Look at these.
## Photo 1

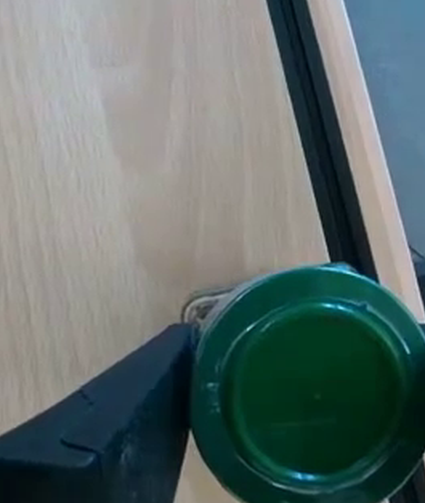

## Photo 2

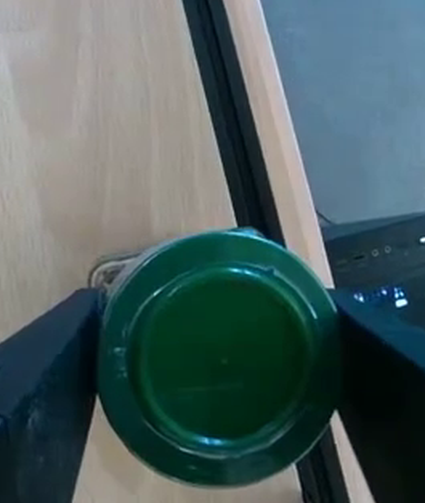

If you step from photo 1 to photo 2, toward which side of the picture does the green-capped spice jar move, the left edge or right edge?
left edge
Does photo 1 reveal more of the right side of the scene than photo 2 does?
no
